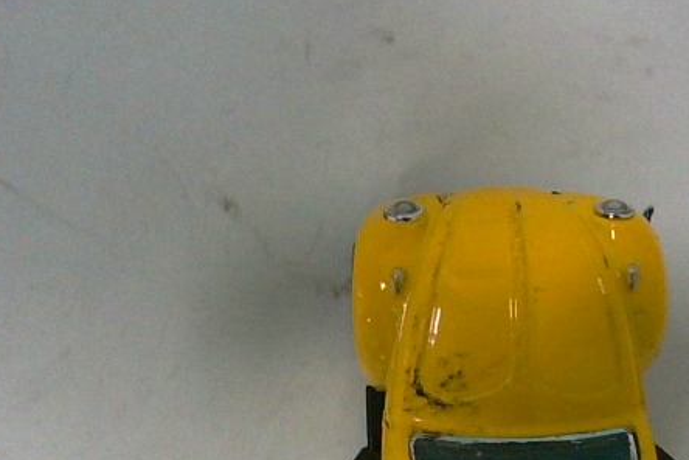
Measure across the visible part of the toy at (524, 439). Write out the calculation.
Actual size ≈ 3.6 cm
Edges: (384, 439), (652, 439)
Size in pixels = 652 - 384 = 268 px
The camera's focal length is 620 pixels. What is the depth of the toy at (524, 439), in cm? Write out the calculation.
Depth = focal length · actual size / size in pixels = 620 · 3.6 / 268 = 8.3 cm
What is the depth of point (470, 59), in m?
0.117
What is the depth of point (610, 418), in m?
0.083
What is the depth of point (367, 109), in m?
0.114
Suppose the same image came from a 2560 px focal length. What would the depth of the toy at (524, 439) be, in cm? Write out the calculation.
Depth = focal length · actual size / size in pixels = 2560 · 3.6 / 268 = 34.4 cm
